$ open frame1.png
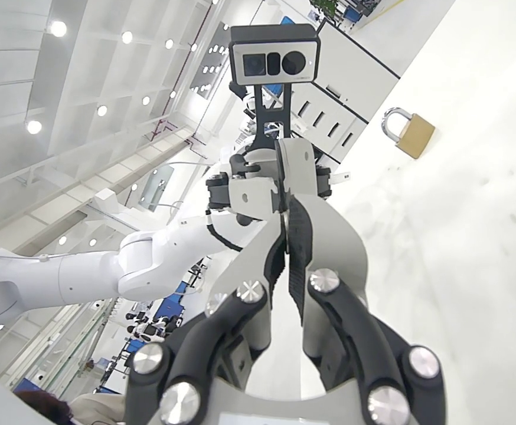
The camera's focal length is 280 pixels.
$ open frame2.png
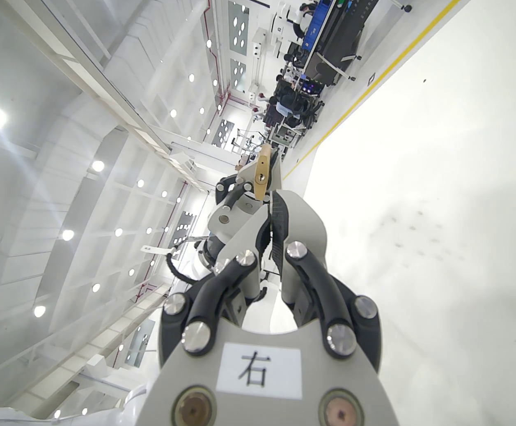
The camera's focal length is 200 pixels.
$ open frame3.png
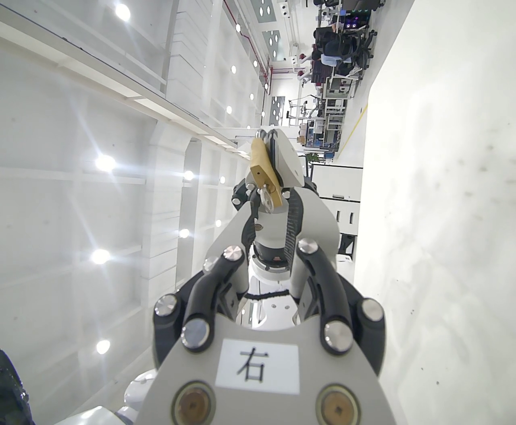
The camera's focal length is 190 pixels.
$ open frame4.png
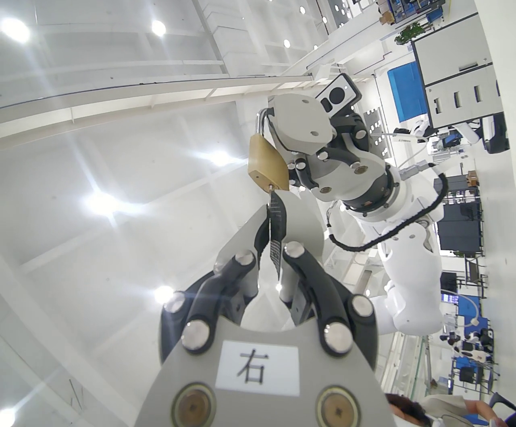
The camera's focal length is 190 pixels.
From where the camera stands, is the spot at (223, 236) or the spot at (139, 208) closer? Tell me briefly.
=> Going with the spot at (139, 208).
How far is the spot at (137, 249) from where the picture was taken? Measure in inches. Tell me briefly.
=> About 90.6in.
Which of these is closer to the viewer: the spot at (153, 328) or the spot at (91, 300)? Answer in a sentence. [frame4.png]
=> The spot at (91, 300) is nearer the lens.
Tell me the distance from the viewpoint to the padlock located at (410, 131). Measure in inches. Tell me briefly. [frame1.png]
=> 12.2in.
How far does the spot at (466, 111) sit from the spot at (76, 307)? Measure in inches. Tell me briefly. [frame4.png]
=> Close to 161.4in.
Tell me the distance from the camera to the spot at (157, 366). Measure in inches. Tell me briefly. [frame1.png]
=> Somewhere near 2.7in.
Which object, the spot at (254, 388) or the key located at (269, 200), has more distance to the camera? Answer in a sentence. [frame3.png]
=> The key located at (269, 200) sits farther back.
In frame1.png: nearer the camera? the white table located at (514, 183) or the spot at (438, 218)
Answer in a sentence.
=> I'd say the white table located at (514, 183).
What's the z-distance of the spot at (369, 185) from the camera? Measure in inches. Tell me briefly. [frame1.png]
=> About 15.3in from the camera.
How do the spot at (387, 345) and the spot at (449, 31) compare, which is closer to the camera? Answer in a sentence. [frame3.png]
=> It looks like the spot at (449, 31) is nearer.
